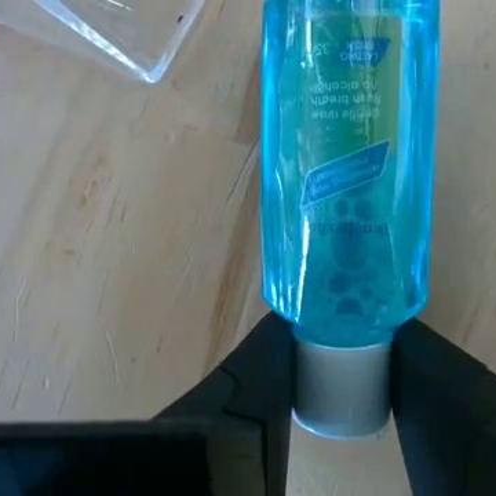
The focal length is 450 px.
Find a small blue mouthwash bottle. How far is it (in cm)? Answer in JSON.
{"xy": [350, 48], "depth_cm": 8.1}
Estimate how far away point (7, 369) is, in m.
0.117
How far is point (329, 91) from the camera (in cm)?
8.3
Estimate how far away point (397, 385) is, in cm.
8.9
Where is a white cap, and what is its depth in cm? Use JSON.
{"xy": [341, 400], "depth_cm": 9.1}
